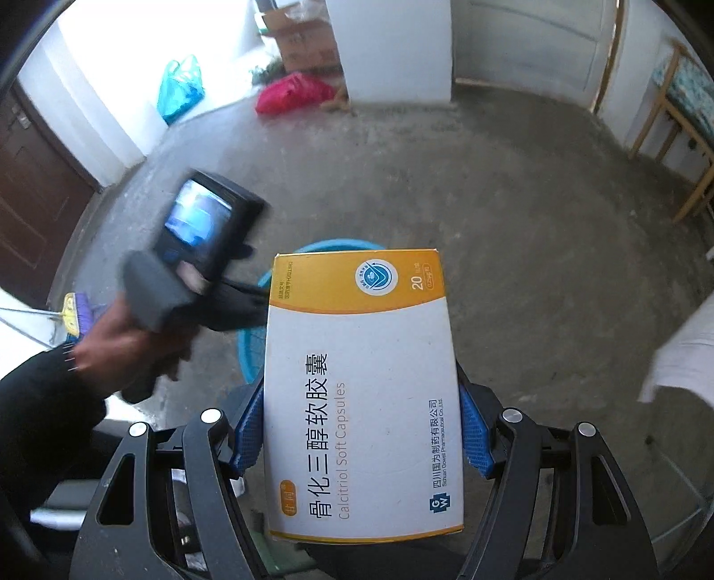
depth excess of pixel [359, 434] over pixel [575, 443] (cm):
3.0
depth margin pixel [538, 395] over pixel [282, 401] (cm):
34.6
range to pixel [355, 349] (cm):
9.6
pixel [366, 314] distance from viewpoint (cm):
10.2
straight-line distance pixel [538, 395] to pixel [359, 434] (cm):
51.8
